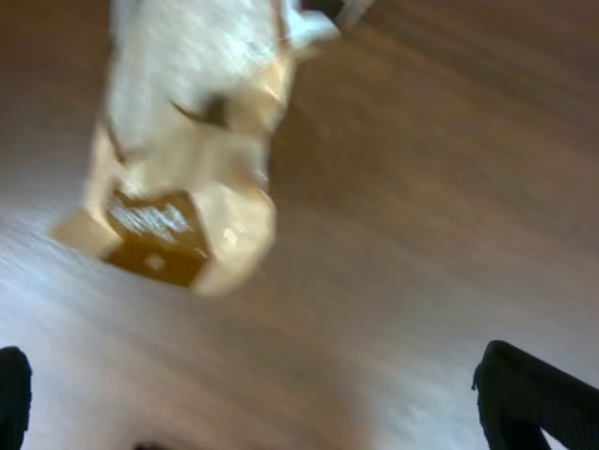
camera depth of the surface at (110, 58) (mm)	233
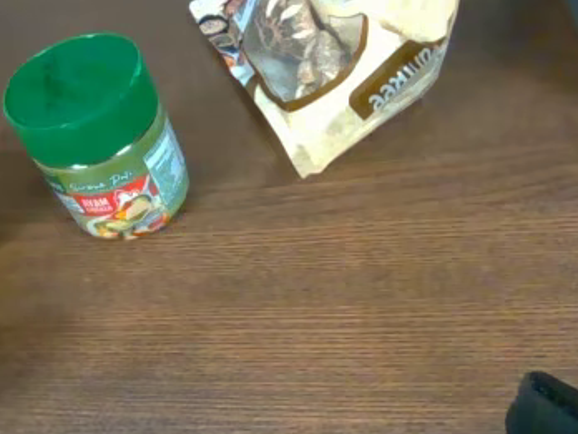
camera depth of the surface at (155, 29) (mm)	401
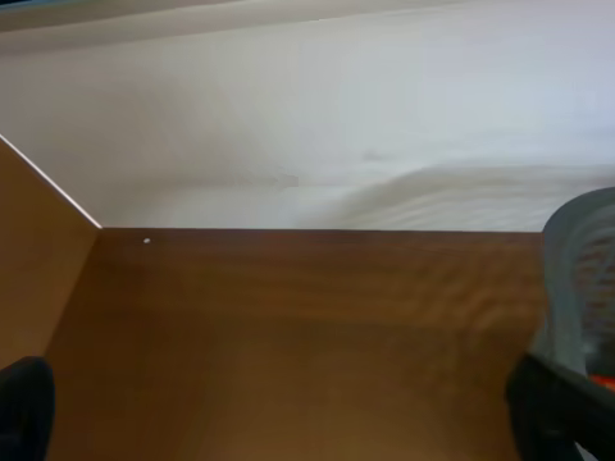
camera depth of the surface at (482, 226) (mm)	618
